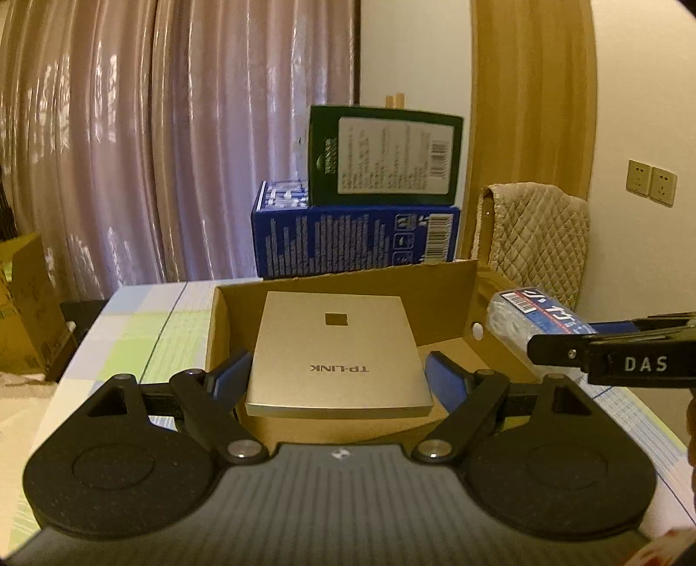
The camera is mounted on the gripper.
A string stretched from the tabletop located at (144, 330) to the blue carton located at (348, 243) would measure 35.1 centimeters.
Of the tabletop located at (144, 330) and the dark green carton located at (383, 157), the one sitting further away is the tabletop.
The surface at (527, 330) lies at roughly 18.3 centimeters from the camera.
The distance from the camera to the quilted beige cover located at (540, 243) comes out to 69.1 centimeters.
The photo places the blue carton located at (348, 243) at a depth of 41.6 centimeters.
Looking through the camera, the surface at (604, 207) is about 71.3 centimeters away.
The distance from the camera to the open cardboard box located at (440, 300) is 41.6 centimeters.
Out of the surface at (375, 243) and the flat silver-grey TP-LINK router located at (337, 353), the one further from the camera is the surface at (375, 243).
